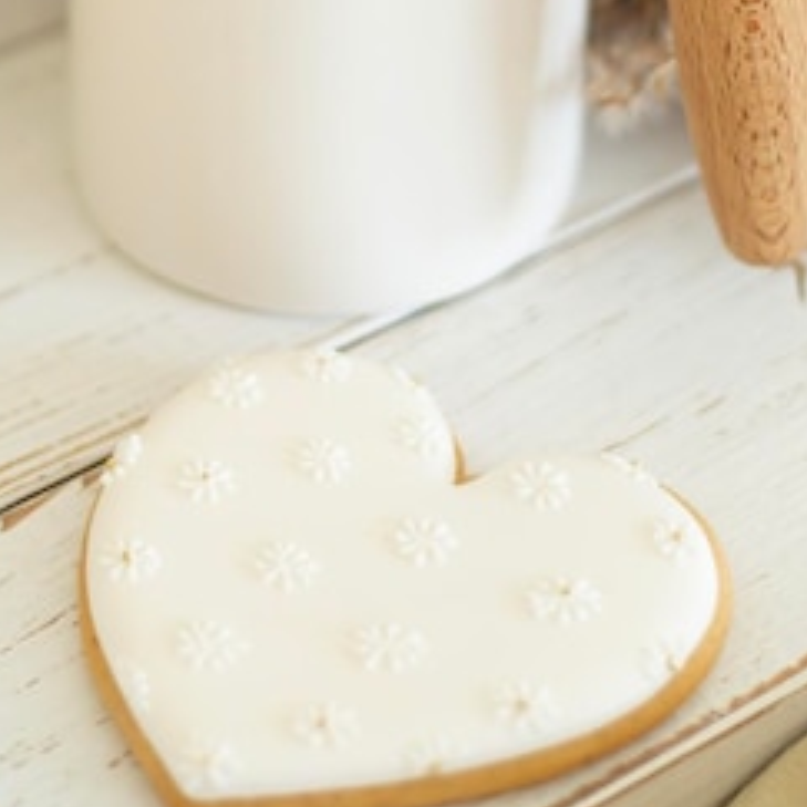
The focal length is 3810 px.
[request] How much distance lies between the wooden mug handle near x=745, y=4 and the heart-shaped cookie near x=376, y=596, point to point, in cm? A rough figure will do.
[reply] 10 cm or so.
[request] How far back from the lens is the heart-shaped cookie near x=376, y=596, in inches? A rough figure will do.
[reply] 23 in.
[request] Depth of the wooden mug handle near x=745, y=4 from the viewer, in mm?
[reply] Looks like 573 mm.
